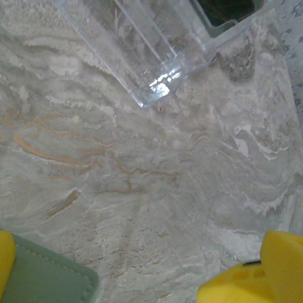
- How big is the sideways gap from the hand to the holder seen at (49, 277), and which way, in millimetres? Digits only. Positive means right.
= -52
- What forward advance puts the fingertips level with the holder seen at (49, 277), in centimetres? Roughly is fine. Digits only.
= 3
